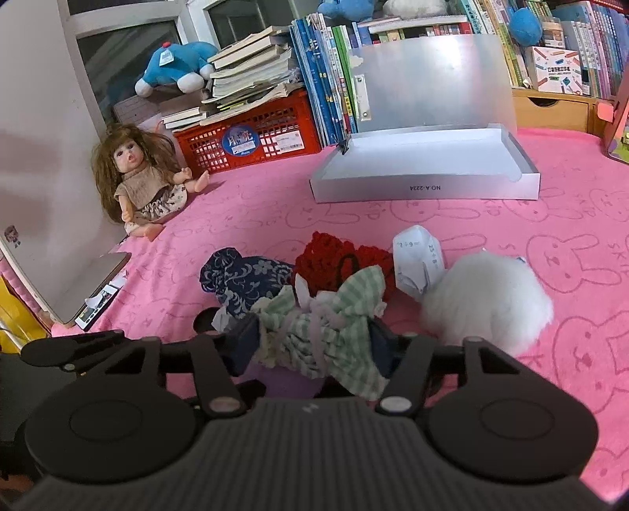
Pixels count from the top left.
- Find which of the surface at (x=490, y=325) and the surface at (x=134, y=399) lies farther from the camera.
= surface at (x=490, y=325)
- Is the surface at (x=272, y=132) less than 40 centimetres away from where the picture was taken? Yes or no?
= No
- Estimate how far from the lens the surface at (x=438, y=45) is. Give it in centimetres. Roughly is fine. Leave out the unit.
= 42
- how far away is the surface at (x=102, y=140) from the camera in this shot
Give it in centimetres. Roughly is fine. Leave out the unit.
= 48
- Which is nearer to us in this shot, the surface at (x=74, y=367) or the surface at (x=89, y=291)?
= surface at (x=74, y=367)
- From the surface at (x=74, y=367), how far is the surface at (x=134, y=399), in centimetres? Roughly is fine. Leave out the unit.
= 13
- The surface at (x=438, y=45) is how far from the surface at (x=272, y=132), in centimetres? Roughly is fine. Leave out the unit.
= 40
